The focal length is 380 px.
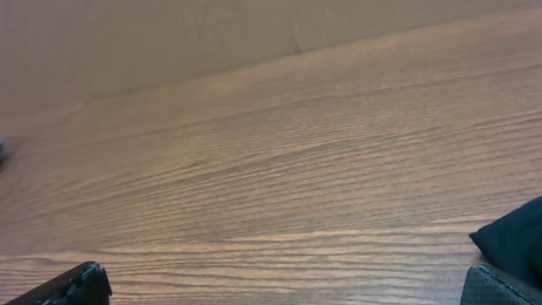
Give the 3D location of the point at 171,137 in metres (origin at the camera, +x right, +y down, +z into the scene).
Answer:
(-0.136, -0.020, 0.530)

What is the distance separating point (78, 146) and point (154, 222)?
28.4 cm

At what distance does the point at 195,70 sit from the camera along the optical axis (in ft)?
2.216

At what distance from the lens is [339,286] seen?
0.274 meters

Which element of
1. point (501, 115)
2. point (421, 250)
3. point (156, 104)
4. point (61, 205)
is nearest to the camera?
point (421, 250)

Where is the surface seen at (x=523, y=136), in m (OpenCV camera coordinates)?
(0.227, -0.014, 0.330)

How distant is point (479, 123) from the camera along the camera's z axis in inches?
14.19

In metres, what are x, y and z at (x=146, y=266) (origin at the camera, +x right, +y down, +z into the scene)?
(-0.113, 0.104, 0.351)

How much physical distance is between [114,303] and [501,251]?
0.990 feet

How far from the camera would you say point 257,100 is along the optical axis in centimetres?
54.2

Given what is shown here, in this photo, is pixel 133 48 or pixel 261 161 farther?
pixel 133 48

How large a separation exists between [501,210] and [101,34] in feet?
2.119

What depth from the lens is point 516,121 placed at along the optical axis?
0.347 metres

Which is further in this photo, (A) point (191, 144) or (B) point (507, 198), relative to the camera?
(A) point (191, 144)

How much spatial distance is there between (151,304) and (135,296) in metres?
0.021

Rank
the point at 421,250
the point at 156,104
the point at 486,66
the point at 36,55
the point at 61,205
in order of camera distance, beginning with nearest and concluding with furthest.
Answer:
the point at 421,250 < the point at 486,66 < the point at 61,205 < the point at 156,104 < the point at 36,55

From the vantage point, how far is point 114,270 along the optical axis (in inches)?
14.18

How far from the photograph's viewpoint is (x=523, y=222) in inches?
9.80

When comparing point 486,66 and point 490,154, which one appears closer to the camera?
point 490,154

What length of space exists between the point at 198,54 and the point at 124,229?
1.159 feet

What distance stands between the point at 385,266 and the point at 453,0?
1.443 ft

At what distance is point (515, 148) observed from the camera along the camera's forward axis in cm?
32.2

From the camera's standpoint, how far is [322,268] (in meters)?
0.291
